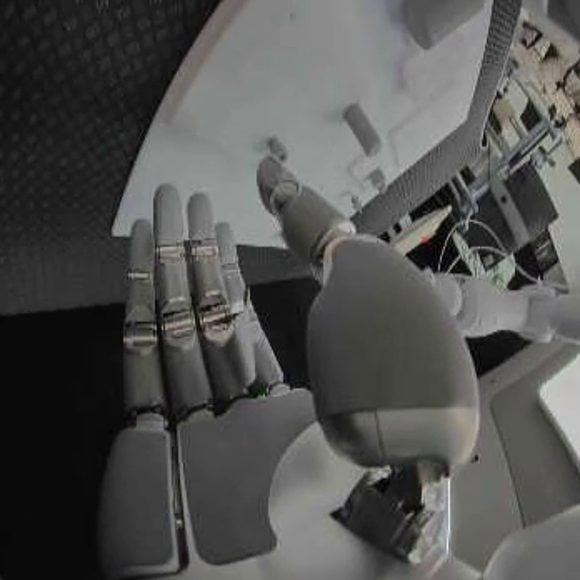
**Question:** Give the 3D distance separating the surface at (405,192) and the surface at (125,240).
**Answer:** 571 mm

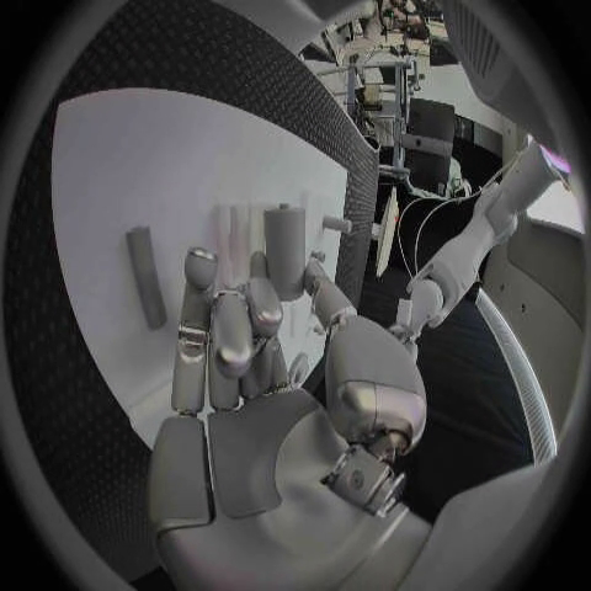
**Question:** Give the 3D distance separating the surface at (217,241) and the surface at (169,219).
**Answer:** 41 mm

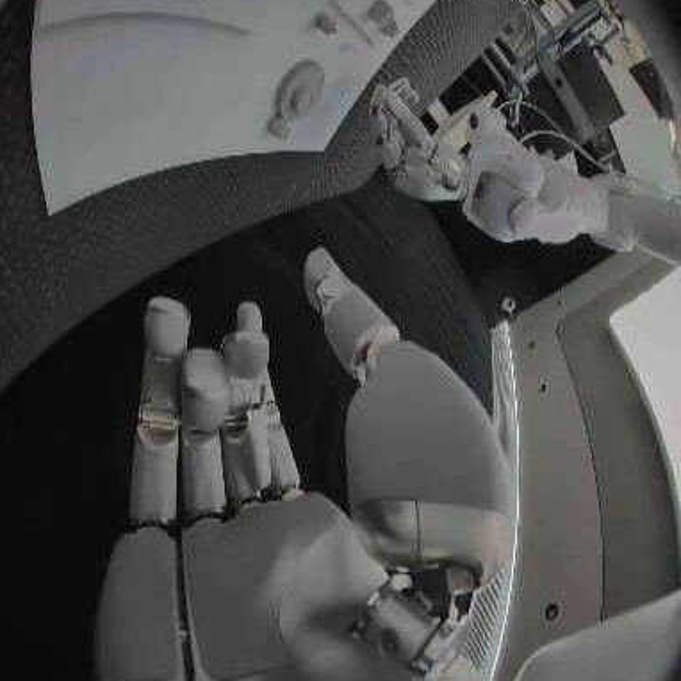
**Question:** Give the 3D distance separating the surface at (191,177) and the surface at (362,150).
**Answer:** 448 mm

